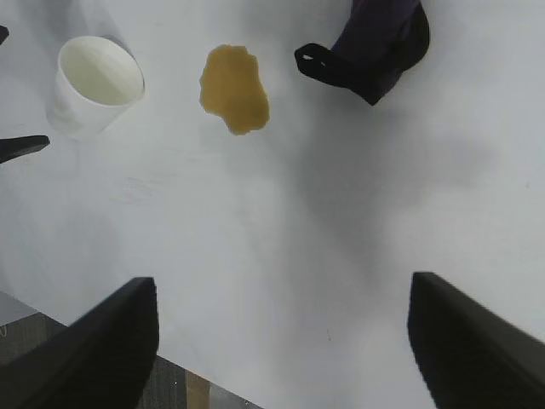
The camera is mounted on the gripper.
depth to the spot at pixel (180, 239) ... 39.6 cm.
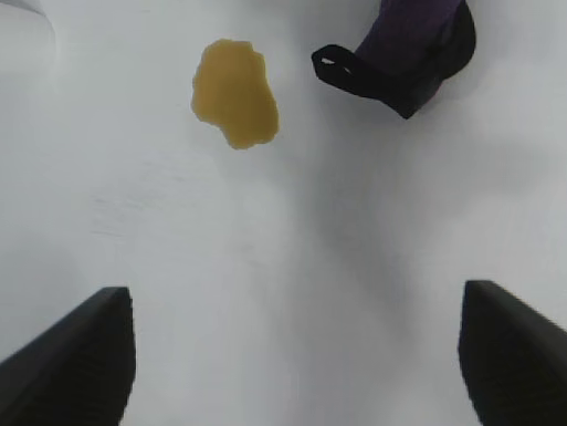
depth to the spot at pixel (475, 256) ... 29.1 cm.
